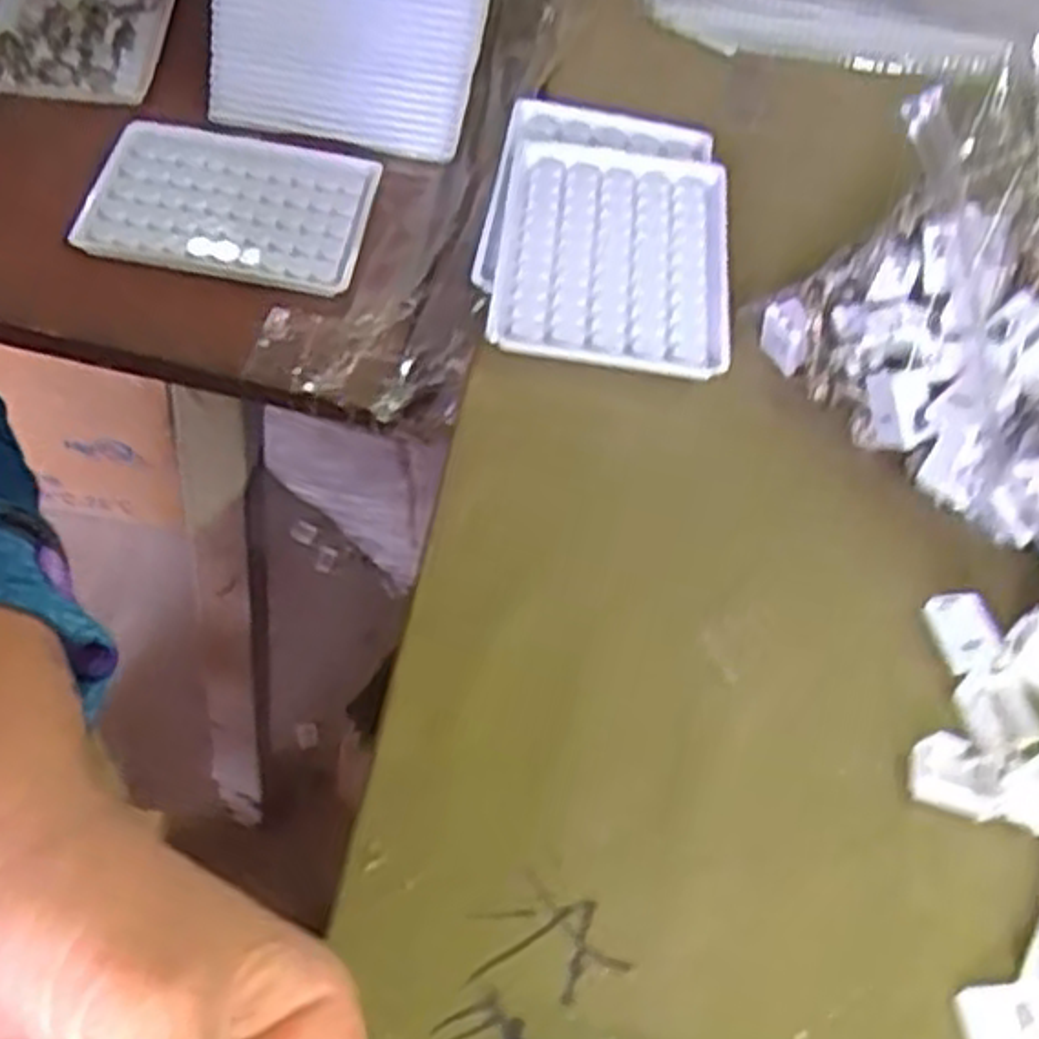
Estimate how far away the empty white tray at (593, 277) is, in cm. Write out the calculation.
Endpoints: (492, 284), (729, 284)
Actual size ≈ 10.0 cm
Size in pixels = 729 - 492 = 237 px
Focal length ≈ 1150 px
Depth = focal length × actual size / size in pixels = 1150 × 10.0 / 237 = 48.5 cm
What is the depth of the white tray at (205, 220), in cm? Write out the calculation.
Endpoints: (93, 182), (364, 232)
Actual size ≈ 13.1 cm
Size in pixels = √((364 - 93)² + (232 - 182)²) = 276 px
Depth = focal length × actual size / size in pixels = 1150 × 13.1 / 276 = 54.6 cm
